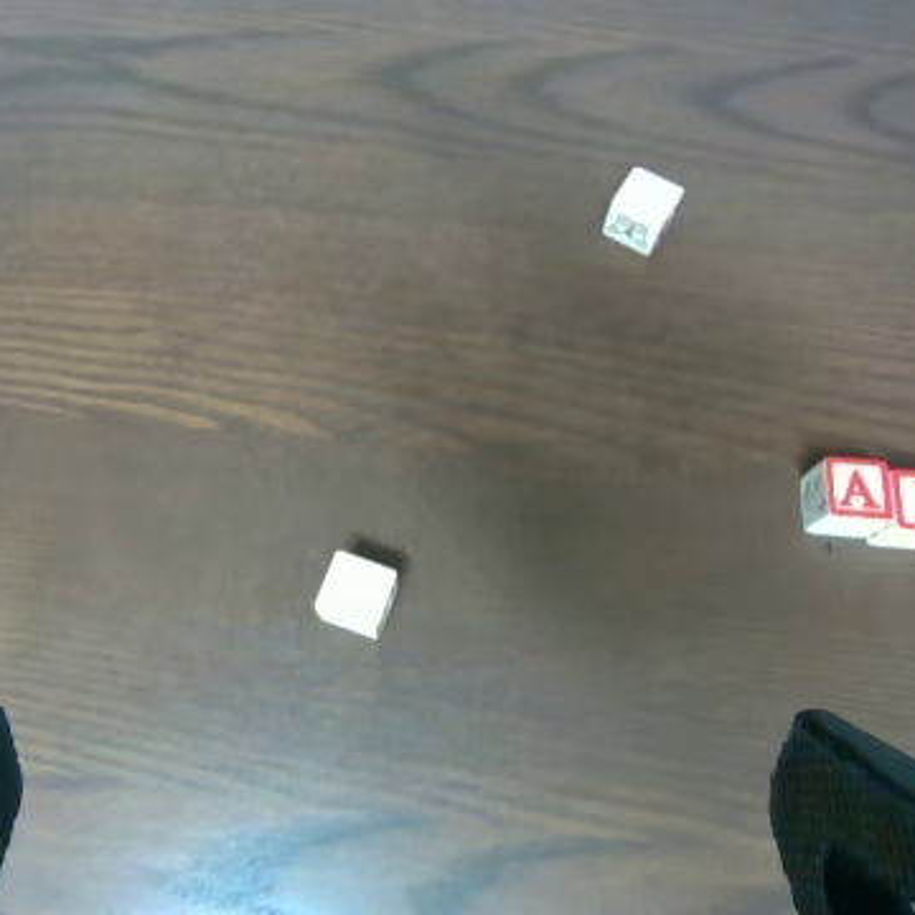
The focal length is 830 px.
Prompt: Counting the pale block @ <362, 583> and the cube @ <644, 204>, how many lie further right in the image than the cube @ <644, 204>: none or one?
Response: none

Prompt: Which way would you flick the cube @ <644, 204>, right or left from the camera's view, to shrink its gap to the pale block @ <362, 583>?
Response: left

Prompt: After applying np.flipud to the image, which would appear higher, the pale block @ <362, 583> or the cube @ <644, 204>?
Response: the pale block

